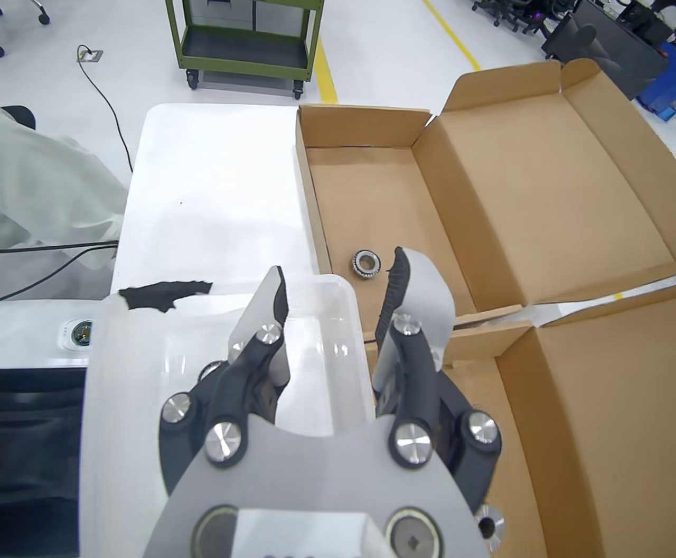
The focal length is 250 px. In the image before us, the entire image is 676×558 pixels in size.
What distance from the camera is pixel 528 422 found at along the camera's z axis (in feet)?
0.842

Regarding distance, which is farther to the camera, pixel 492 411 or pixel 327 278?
pixel 492 411

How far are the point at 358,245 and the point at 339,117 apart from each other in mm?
190

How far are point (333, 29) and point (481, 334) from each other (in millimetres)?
2174

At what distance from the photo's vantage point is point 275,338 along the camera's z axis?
85mm

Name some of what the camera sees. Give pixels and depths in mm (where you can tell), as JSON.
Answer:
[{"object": "black scrap", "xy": [163, 294], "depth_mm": 190}, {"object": "clear plastic tray", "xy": [350, 322]}]

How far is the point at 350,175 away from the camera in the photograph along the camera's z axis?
384 mm

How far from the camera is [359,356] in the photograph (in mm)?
193

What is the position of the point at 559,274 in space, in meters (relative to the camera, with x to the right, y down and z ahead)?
(0.268, 0.008, 0.275)

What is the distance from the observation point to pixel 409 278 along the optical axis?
95mm

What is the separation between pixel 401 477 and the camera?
5.1cm

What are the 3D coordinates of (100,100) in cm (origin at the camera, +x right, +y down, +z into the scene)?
(-104.9, -77.1, 107.4)

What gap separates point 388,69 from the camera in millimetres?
1542

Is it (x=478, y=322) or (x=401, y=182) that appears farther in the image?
(x=401, y=182)

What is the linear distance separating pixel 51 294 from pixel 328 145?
92.4 centimetres

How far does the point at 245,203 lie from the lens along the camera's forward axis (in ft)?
1.123

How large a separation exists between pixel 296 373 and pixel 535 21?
4.413 m
